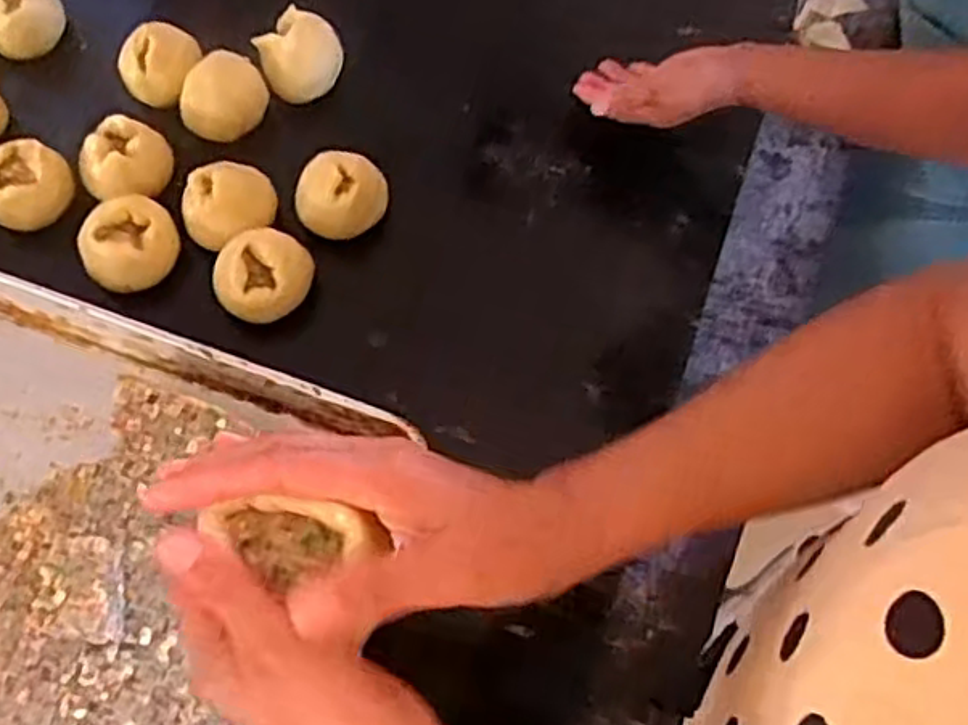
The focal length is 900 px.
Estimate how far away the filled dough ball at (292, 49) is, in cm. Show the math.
Opposite edges: (276, 22), (333, 87)
Actual span ≈ 7.9 cm
Span in the image = √((333 - 276)² + (87 - 22)²) = 86 px
Distance = focal length × actual span / span in the image = 900 × 7.9 / 86 = 82.7 cm
